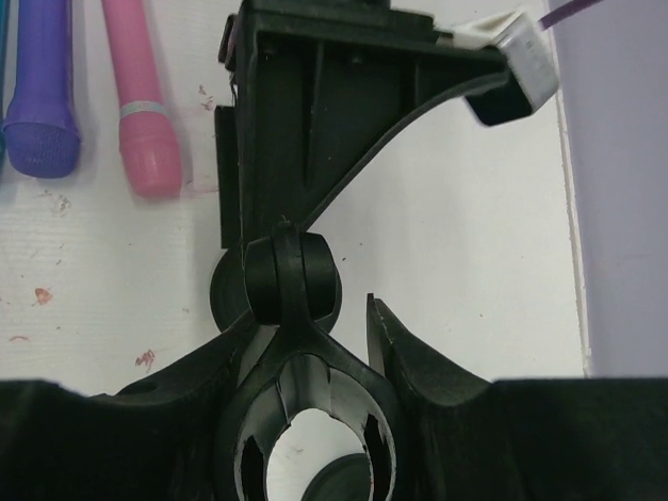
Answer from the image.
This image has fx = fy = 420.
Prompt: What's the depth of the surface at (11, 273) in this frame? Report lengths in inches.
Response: The camera is 12.7 in from the surface at (11, 273).

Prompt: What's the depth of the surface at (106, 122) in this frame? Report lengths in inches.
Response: The camera is 14.0 in from the surface at (106, 122).

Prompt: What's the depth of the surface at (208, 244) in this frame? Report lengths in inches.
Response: The camera is 14.6 in from the surface at (208, 244).

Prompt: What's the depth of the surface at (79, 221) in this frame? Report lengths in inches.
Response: The camera is 13.4 in from the surface at (79, 221).

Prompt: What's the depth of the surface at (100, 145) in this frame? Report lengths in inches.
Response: The camera is 13.9 in from the surface at (100, 145).

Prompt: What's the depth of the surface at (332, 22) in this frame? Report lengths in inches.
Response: The camera is 5.4 in from the surface at (332, 22).

